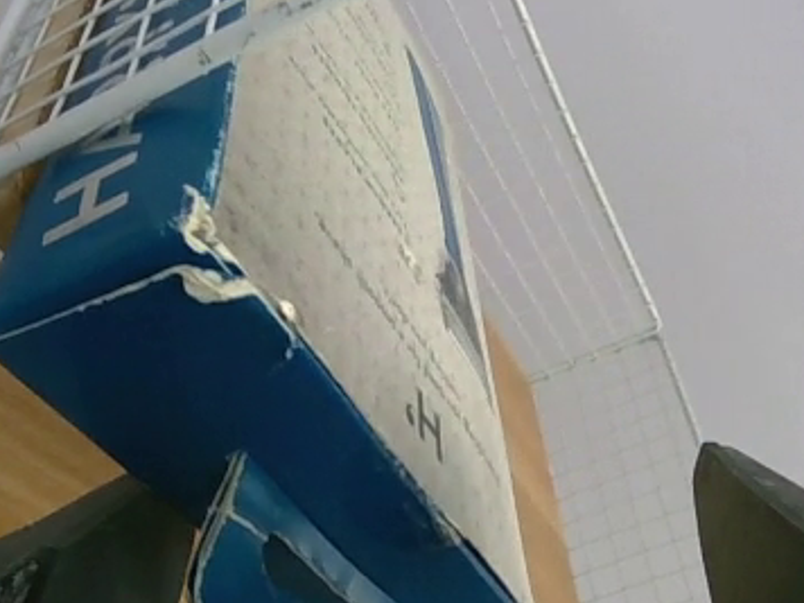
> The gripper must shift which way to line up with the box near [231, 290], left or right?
left
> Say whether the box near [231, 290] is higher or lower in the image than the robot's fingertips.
higher
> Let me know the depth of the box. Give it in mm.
103 mm
